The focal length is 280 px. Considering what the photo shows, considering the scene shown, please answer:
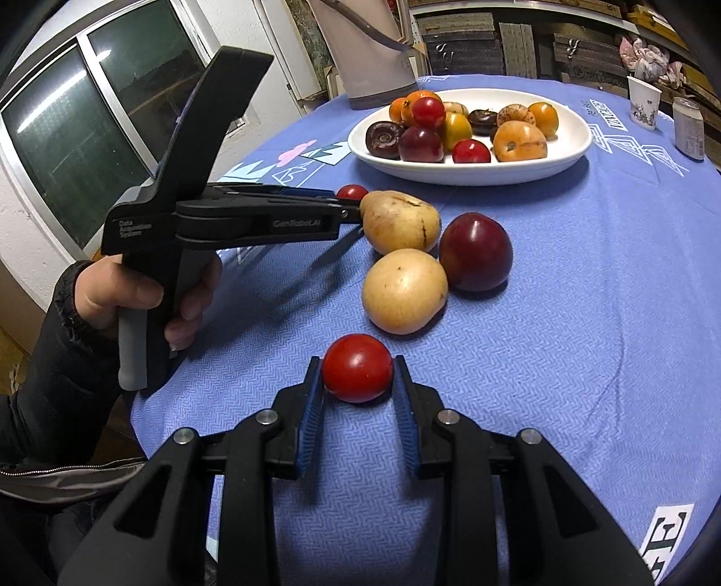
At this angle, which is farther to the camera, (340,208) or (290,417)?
(340,208)

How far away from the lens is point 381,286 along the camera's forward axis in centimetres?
12.7

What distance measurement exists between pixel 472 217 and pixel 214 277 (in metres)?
0.150

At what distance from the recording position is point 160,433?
5.57 inches

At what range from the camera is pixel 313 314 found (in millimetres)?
168

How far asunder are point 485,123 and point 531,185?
0.101 meters

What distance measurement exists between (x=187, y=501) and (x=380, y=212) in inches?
6.01

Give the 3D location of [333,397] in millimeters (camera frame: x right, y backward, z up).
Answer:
(-11, -129, -49)

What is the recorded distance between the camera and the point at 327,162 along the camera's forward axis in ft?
1.051

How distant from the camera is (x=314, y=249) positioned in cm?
21.0

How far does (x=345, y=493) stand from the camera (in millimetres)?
97

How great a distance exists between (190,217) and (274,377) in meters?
0.096

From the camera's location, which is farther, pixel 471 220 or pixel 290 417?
pixel 471 220

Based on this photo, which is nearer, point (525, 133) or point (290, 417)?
point (290, 417)

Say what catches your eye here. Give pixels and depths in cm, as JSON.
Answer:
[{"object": "red tomato", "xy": [357, 368], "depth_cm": 10.6}, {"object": "blue tabletop", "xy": [563, 315], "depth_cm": 11.2}]

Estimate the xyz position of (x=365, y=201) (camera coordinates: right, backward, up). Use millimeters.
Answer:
(6, -168, 61)

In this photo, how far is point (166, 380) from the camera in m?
0.172

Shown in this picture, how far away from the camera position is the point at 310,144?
40.3 centimetres
